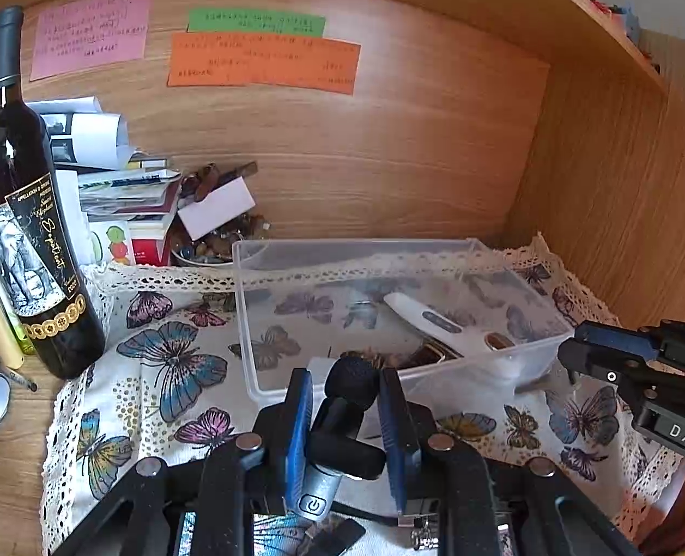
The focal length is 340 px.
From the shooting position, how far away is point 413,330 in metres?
0.315

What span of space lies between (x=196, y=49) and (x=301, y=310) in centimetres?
29.5

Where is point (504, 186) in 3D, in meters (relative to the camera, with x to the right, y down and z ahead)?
(0.264, -0.152, 0.485)

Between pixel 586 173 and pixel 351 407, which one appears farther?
pixel 586 173

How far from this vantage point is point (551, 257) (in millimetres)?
426

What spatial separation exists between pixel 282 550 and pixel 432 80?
482 mm

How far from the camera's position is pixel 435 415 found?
0.232 m

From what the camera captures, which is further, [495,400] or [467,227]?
[467,227]

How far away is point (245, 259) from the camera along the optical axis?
29.0 centimetres

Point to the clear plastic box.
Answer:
(259,324)

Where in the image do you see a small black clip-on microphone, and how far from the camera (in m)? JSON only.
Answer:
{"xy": [341, 435], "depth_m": 0.101}

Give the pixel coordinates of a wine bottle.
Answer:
(28, 248)

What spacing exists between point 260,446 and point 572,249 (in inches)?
19.34

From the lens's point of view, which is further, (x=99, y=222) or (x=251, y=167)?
(x=251, y=167)

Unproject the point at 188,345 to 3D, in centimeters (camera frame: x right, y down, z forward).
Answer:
(-12.6, 5.4, 24.8)

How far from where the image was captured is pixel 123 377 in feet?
0.673

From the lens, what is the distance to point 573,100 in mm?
353

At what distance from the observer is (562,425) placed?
230 mm

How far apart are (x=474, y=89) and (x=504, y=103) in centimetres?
6.1

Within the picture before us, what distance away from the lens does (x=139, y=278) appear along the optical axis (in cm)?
26.3
